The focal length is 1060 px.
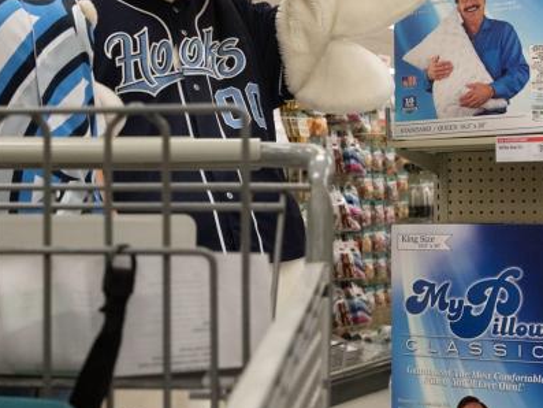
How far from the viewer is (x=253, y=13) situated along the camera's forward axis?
240cm

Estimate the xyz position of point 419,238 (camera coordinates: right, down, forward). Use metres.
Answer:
(0.34, 0.08, 2.44)

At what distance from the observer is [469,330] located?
2.37 metres

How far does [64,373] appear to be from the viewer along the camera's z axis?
948 millimetres

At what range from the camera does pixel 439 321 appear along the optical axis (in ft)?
7.90

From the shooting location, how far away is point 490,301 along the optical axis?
234 cm

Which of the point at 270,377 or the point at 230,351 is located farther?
the point at 230,351

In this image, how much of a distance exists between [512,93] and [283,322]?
1737 millimetres

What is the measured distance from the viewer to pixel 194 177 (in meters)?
2.27

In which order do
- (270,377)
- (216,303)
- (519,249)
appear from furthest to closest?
(519,249)
(216,303)
(270,377)

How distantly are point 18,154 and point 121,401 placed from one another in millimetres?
432

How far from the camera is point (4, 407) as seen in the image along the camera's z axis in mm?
778

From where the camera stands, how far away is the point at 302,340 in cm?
79

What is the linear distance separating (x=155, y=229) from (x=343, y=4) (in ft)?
4.87

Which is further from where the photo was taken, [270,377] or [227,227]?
[227,227]

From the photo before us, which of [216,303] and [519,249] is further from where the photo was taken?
[519,249]

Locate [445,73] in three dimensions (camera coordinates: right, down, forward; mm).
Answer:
(400, -302, 2448)

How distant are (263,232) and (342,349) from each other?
14.1 feet

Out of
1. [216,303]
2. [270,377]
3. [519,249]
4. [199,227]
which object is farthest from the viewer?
[519,249]

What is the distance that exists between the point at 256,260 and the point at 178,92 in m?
1.16

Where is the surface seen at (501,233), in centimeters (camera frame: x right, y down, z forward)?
(50, 6, 234)

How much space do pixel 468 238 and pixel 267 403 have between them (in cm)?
180

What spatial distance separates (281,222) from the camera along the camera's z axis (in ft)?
3.19
